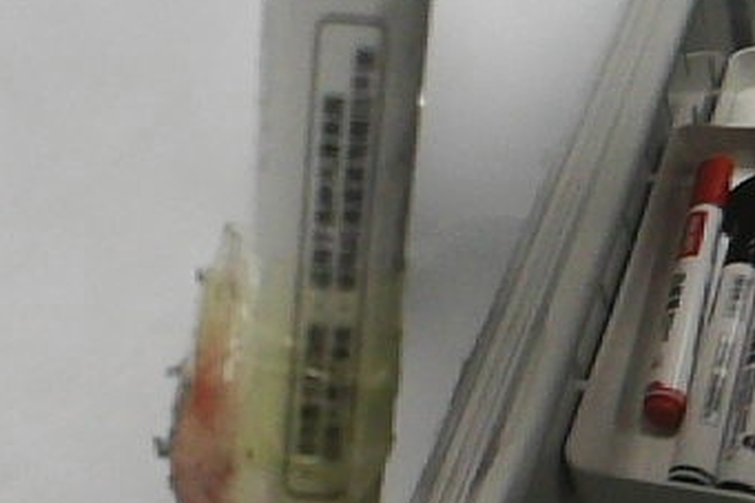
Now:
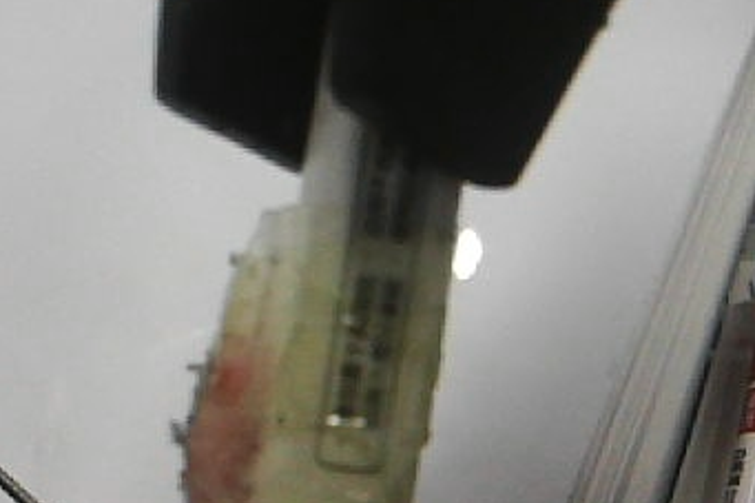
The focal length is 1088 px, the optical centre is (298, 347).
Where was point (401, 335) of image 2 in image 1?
moved
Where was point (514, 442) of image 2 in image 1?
[442, 234]
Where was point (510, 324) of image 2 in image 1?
[439, 112]
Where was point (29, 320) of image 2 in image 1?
out of view
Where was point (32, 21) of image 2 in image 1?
out of view
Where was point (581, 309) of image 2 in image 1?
[515, 98]
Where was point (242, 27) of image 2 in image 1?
moved
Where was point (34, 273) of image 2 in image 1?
out of view
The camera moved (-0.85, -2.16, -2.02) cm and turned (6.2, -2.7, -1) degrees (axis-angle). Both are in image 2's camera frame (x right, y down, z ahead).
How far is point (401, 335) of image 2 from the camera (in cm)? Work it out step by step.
Same point in image 1: it moved, so can't triangulate
Depth ≈ 9.0 cm
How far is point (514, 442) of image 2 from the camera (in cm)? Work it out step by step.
Same point in image 1: (442, 234)
Lens distortion: small
Corrected for the turn = (442, 234) rotated by (-6.2, 2.7, 1) degrees = (495, 355)
Shift in y = 355 - 442 = -87 px
Pixels from centre = 355 - 347 = 8 px
Depth = (focal length * move down - pixels from centre * move ahead) / shift = (1088 * (-2.16) - 8 * (-2.02)) / (-87) = (-2350.08 - (-16.16)) / (-87) = -2333.92 / (-87) = 26.8 cm
